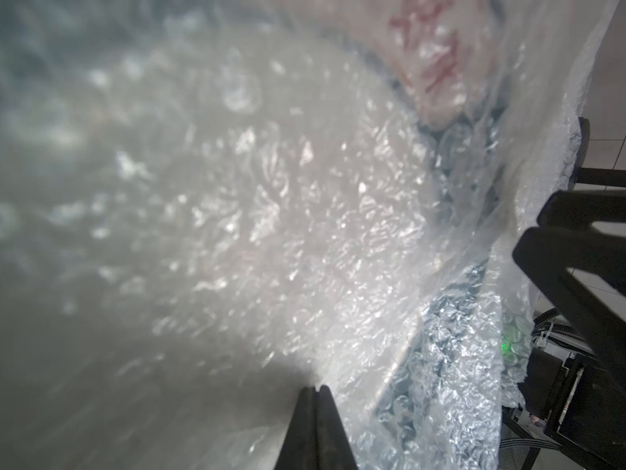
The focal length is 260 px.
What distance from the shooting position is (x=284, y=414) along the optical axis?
3.36 inches

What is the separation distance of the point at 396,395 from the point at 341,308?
76 mm

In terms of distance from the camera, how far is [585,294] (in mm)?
95

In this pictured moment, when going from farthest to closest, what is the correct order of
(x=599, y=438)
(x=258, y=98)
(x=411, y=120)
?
(x=599, y=438) > (x=411, y=120) > (x=258, y=98)

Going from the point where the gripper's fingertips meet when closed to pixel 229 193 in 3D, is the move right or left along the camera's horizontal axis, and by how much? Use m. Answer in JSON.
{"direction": "left", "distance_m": 0.020}

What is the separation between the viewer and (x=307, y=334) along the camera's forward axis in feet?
0.278

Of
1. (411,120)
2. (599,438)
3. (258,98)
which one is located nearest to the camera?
(258,98)

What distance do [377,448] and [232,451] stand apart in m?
0.085

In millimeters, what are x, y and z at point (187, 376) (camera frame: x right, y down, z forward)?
(-29, 31, 61)

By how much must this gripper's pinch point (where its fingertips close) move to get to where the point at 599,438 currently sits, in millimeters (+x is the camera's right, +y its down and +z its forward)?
(253, 118, 128)

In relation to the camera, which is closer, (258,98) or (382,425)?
(258,98)

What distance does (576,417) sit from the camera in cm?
23.8

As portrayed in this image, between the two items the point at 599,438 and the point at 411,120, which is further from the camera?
the point at 599,438

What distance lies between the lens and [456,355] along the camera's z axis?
153 millimetres

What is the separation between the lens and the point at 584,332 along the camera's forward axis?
9.4 cm

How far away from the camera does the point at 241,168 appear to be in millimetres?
54

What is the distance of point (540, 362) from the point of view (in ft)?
0.891

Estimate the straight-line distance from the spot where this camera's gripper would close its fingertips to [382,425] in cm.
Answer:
6.2

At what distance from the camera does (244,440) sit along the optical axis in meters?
0.079

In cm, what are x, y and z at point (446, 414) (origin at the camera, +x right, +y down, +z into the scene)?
(8.2, 10.3, 15.6)

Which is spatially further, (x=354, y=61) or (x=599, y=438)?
(x=599, y=438)

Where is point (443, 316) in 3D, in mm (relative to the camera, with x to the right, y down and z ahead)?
(73, 43, 143)

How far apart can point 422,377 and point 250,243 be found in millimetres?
132

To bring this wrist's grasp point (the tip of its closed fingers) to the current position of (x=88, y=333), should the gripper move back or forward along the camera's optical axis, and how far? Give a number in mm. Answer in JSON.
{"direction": "back", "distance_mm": 46}

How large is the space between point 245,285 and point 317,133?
3.8 centimetres

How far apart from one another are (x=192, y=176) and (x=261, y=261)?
0.024 metres

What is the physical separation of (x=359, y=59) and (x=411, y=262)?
0.238 ft
